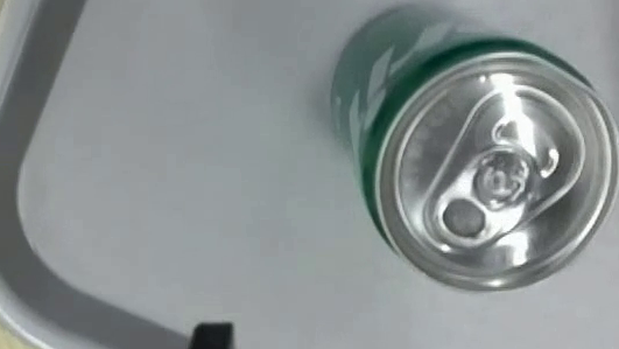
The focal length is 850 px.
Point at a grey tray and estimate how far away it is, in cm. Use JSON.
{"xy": [154, 211], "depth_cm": 29.3}
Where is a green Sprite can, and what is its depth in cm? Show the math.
Location: (470, 118)
Edge pixels: (421, 270), (511, 37)
Size in the image = √((511 - 421)² + (270 - 37)²) = 250 px
Physical size ≈ 5.4 cm
Distance from the camera = focal length · physical size / size in the image = 850 · 5.4 / 250 = 18.4 cm
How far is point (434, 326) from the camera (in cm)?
31.1
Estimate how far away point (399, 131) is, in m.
0.184
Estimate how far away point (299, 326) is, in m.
0.308
